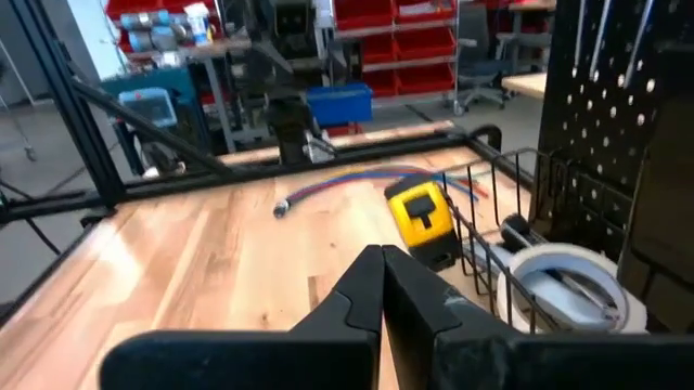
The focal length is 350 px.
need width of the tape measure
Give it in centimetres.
Looks like 4.8cm.
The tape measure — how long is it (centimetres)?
About 9.4cm.
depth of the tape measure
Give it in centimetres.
About 31.5cm.
